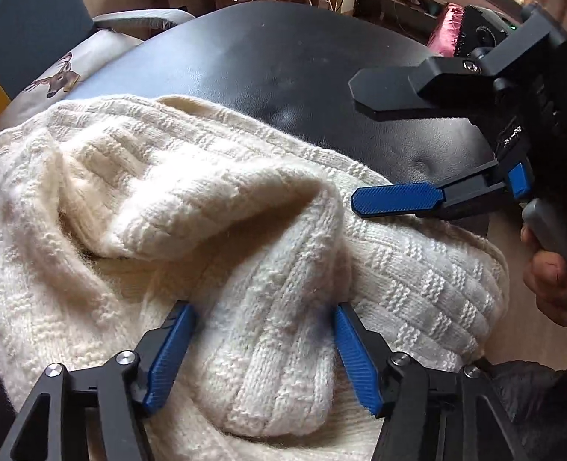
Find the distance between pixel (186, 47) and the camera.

32.1 cm

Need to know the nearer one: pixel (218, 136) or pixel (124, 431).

pixel (124, 431)

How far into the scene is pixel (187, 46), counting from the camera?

32.2 cm

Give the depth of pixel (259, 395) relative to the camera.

9.7 cm

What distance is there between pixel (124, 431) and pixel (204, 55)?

40.4 cm

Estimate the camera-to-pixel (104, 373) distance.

5.7 cm

